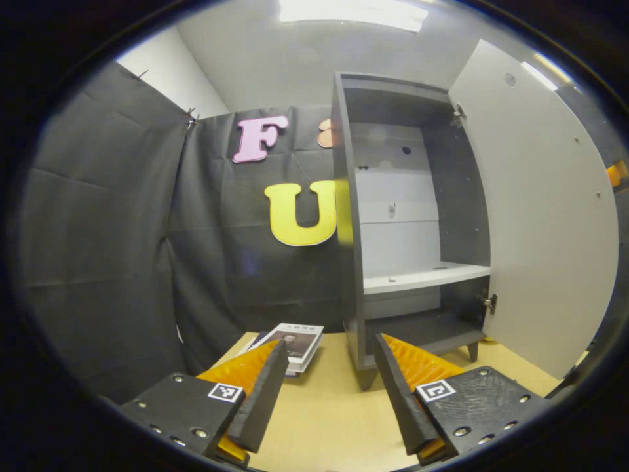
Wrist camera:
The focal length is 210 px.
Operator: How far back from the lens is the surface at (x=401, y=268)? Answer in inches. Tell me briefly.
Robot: Relative to the camera, the surface at (x=401, y=268) sits at a depth of 27.9in.
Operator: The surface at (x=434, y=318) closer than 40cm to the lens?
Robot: no
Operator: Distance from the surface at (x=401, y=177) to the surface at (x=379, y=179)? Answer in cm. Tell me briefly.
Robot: Measured in 3D, the distance from the surface at (x=379, y=179) to the surface at (x=401, y=177) is 9.1cm.
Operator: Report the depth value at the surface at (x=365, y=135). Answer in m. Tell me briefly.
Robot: The distance from the camera to the surface at (x=365, y=135) is 0.745m.
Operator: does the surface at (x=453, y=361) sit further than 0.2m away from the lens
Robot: yes
